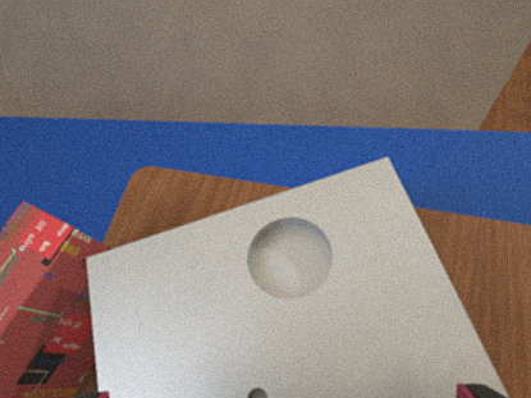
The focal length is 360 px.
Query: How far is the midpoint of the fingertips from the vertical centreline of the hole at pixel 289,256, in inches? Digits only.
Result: 2
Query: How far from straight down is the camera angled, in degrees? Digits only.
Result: 29
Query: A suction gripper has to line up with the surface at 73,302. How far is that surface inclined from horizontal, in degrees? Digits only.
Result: 90
